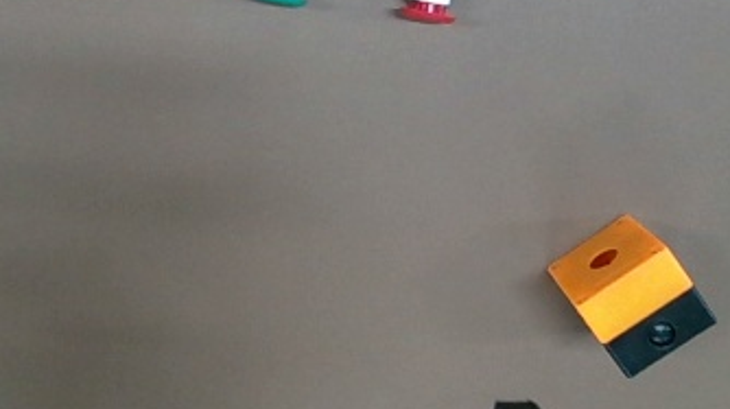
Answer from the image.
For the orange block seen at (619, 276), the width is 7cm.
